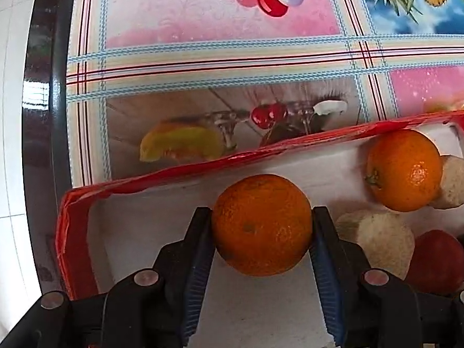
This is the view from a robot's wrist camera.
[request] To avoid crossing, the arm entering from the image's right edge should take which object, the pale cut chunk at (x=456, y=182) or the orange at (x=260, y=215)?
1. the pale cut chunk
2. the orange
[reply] 1. the pale cut chunk
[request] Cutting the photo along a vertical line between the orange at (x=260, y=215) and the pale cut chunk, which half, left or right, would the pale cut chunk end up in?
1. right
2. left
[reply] 1. right
